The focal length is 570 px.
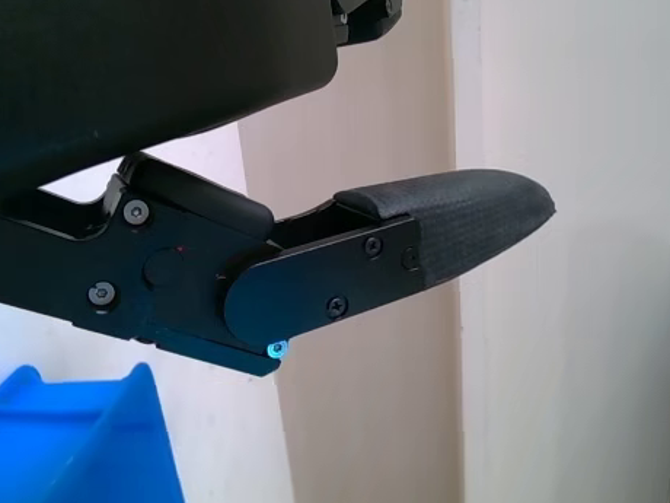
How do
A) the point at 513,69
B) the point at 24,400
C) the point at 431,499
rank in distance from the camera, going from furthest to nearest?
the point at 431,499 > the point at 513,69 > the point at 24,400

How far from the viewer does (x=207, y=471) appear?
465 millimetres

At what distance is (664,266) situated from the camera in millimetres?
719

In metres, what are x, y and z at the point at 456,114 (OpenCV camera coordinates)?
(0.131, -0.149, 0.621)

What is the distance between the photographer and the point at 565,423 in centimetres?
83.7

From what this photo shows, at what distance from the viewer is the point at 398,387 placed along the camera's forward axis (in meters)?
0.855

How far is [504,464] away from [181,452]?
609mm

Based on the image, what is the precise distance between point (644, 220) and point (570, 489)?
431 mm

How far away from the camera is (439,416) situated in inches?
34.13

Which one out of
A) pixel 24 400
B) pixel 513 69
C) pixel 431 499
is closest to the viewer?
pixel 24 400

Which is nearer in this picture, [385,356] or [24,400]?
[24,400]

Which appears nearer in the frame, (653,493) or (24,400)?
(24,400)

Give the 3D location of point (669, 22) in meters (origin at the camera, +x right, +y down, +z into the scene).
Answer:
(0.347, -0.239, 0.602)

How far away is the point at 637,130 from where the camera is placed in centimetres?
65.3

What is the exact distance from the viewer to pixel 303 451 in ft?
3.081

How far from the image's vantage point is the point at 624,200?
689 millimetres

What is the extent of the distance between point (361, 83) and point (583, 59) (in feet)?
0.793

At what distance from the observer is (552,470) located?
2.874 feet

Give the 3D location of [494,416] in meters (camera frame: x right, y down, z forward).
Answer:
(0.226, 0.233, 0.845)

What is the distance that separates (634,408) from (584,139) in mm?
391

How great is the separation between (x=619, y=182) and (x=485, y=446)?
1.258 ft

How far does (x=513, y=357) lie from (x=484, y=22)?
440 millimetres
